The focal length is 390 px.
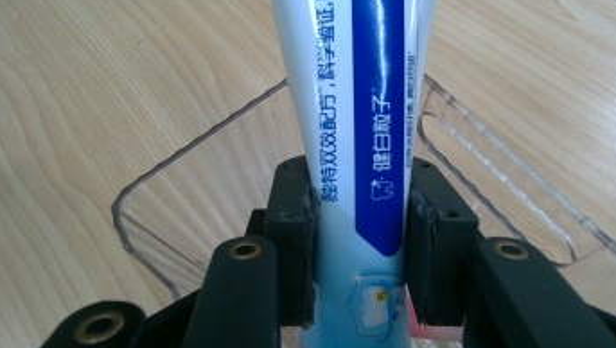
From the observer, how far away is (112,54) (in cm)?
28.1

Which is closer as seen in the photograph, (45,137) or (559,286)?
(559,286)

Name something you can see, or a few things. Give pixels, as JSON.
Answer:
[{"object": "clear container", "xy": [209, 173]}]

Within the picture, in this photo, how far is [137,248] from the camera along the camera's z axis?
0.693 feet

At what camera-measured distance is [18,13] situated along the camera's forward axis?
31.0cm

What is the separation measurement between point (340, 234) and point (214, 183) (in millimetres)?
155

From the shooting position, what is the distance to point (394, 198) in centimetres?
8.2

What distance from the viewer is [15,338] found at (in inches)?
7.64

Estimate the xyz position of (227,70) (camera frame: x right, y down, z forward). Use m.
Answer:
(-0.055, -0.071, 0.266)

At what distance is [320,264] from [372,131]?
0.03 meters

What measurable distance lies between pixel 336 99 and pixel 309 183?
0.02 m

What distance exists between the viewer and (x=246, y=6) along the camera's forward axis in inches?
11.67

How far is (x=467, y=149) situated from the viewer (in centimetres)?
22.6

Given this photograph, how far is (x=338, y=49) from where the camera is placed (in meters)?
0.08

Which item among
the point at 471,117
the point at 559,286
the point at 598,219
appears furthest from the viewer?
the point at 471,117

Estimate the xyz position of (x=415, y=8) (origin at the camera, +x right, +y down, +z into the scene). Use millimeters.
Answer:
(22, -33, 76)

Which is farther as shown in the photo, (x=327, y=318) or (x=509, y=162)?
(x=509, y=162)

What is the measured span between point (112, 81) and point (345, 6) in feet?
0.79
